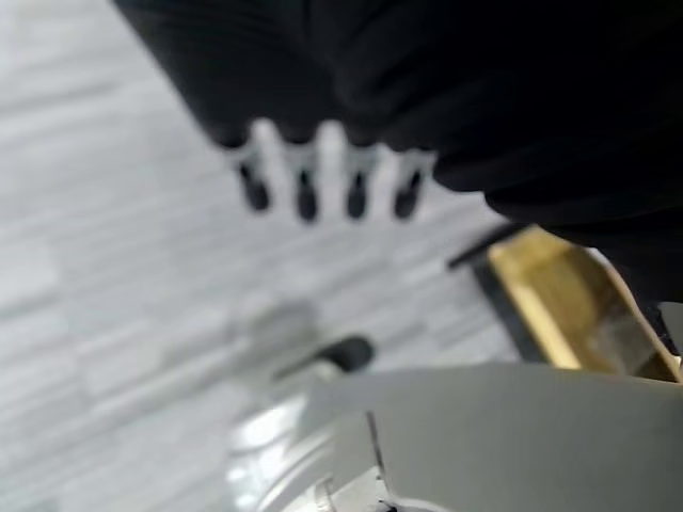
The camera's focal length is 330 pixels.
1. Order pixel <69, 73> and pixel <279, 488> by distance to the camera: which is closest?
Pixel <279, 488>.
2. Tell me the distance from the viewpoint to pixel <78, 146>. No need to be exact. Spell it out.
Five hundred forty-two millimetres.
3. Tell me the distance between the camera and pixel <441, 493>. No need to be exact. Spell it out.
One hundred twenty millimetres.
